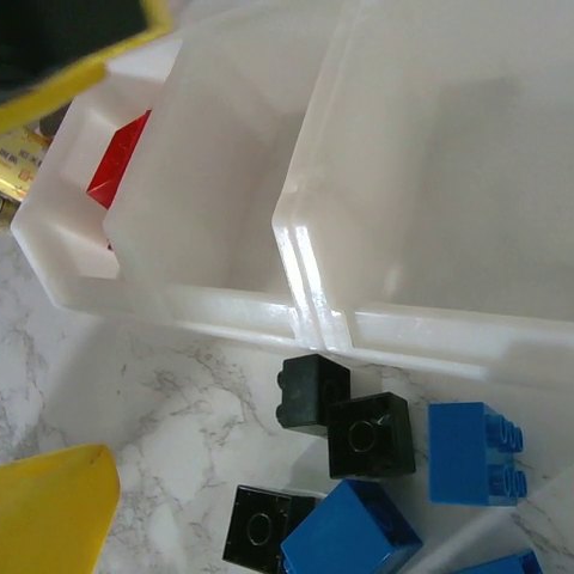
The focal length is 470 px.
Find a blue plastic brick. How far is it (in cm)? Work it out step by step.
Position in the image: (474, 441)
Edges: (477, 403), (477, 505)
Size in the image = 505 - 403 = 102 px
Real size: about 3.1 cm
Distance = focal length * real size / size in the image = 470 * 3.1 / 102 = 14.3 cm
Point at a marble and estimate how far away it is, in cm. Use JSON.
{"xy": [182, 403], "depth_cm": 28.6}
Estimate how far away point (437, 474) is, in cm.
15.3
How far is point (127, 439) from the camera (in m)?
0.30
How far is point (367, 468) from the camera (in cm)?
19.0
